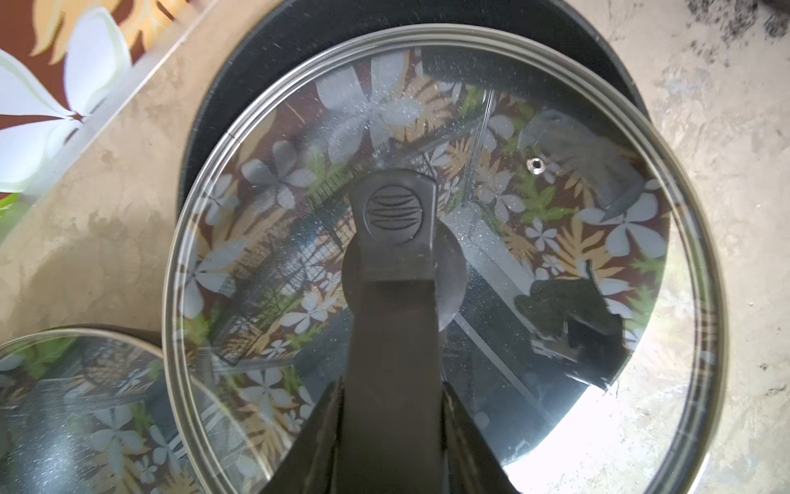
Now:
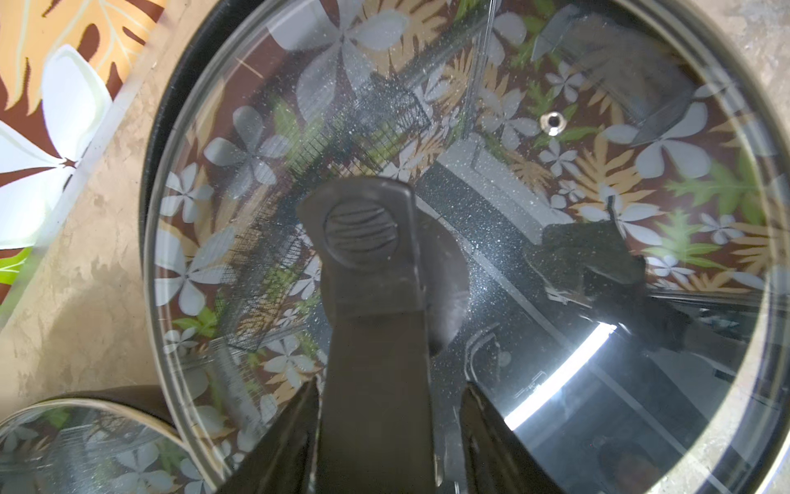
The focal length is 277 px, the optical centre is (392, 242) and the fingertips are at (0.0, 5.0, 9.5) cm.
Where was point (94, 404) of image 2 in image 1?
[100, 333]
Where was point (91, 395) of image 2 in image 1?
[97, 326]
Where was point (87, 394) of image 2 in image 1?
[92, 325]
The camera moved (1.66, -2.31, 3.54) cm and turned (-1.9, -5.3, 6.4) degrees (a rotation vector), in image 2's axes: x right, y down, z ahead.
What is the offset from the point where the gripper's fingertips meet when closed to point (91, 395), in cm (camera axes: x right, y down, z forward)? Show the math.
Same point in image 1: (97, 326)
Lens distortion: small
Without the rotation = (97, 326) rotated by (1.9, 5.3, -6.4) degrees = (159, 337)
Shift in x = 159 − 91 = 68 px
Pixels from centre = 159 − 392 = -233 px
Depth = (focal length × move right − pixels from centre × move ahead) ÷ shift = (277 × 1.66 − (-233) × 3.54) ÷ 68 = (459.82 − (-824.82)) ÷ 68 = 1284.64 ÷ 68 = 18.9 cm
Right of the camera ≈ -20.6 cm
Down from the camera ≈ 9.9 cm
From the fingertips = (right, down, depth) − fingertips = (-20.6, 9.9, 18.9) − (0.0, 5.0, 9.5) = (-20.6, 4.9, 9.4) cm
Is that point where the fingertips would close? no
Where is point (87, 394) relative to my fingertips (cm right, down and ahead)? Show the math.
Same point in image 1: (92, 325)
Lens distortion: small
Without the rotation = (92, 325) rotated by (1.9, 5.3, -6.4) degrees = (155, 337)
Shift in x = 155 − 87 = 68 px
Pixels from centre = 155 − 392 = -237 px
Depth = (focal length × move right − pixels from centre × move ahead) ÷ shift = (277 × 1.66 − (-237) × 3.54) ÷ 68 = (459.82 − (-838.98)) ÷ 68 = 1298.8 ÷ 68 = 19.1 cm
Right of the camera ≈ -21.1 cm
Down from the camera ≈ 9.9 cm
From the fingertips = (right, down, depth) − fingertips = (-21.1, 9.9, 19.1) − (0.0, 5.0, 9.5) = (-21.1, 4.9, 9.6) cm
Is that point where the fingertips would close? no
